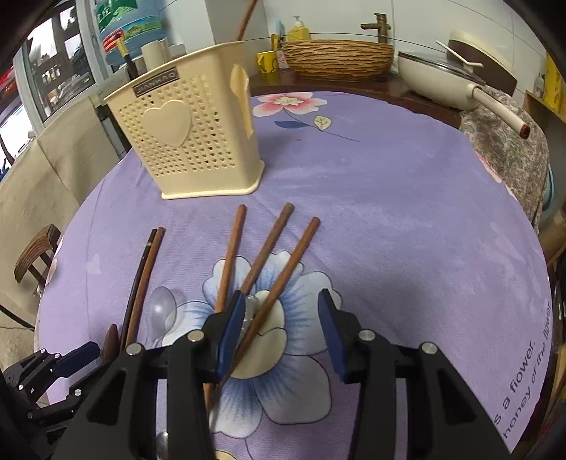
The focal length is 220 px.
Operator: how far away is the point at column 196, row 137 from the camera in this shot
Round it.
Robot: ~17 cm
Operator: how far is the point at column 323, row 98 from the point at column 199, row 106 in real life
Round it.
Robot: ~35 cm
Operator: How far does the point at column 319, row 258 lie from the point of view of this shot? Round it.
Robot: ~17 cm
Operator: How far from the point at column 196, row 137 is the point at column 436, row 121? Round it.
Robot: ~40 cm
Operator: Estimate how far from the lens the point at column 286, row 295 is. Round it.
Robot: ~15 cm
